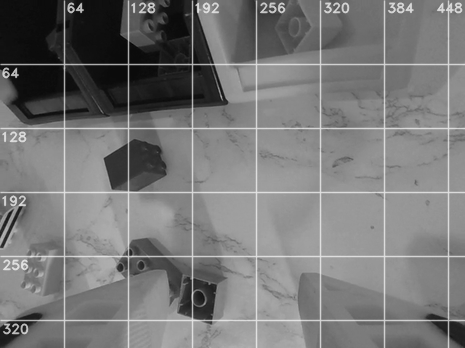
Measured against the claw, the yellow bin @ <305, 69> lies right.
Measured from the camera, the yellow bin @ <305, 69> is 7.3 in away.
